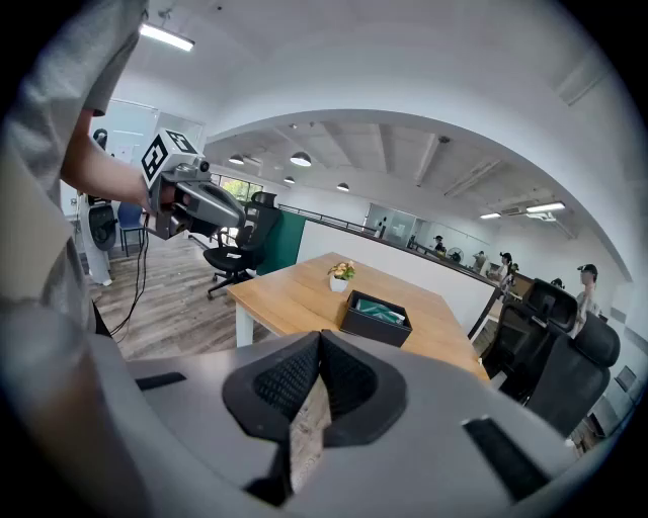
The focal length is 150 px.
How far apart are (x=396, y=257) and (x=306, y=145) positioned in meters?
5.34

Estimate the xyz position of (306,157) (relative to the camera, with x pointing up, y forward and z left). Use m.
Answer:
(2.373, 3.299, 0.444)

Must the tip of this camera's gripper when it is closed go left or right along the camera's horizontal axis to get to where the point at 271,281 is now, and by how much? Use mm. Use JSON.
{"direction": "left", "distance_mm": 216}

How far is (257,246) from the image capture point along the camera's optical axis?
151.5cm

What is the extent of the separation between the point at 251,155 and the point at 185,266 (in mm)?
5435

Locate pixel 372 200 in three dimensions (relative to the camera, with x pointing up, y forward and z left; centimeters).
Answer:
(236.7, 620.8, -203.0)

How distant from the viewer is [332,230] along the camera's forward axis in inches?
54.27

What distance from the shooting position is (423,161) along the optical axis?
3.88m

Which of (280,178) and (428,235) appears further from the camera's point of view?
(280,178)

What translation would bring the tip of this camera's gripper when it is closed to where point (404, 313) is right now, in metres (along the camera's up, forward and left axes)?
(-0.149, 0.379, -0.288)

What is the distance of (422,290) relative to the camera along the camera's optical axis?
104.9 cm

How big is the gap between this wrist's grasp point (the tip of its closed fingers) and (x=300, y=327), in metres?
0.36

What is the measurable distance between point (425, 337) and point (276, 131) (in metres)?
5.74

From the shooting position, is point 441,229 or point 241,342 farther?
point 441,229

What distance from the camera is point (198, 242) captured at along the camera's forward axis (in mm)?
2641

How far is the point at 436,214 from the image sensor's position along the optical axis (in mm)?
5299

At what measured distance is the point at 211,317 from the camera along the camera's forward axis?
3.836 feet

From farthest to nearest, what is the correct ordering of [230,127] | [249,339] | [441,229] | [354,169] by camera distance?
[354,169]
[441,229]
[230,127]
[249,339]

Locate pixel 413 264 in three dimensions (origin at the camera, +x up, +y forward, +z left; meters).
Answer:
(-0.069, 1.124, -0.710)

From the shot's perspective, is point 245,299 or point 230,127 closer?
point 245,299

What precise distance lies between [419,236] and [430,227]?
59.9 cm

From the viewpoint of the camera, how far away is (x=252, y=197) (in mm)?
1684

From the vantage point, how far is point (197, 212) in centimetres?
16.9

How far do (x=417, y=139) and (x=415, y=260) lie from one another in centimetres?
407.1

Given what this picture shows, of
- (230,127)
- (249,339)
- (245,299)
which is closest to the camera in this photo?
(245,299)

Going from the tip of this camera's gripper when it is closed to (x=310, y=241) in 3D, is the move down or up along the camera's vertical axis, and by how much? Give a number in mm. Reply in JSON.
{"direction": "up", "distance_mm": 197}

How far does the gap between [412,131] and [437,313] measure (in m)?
4.30
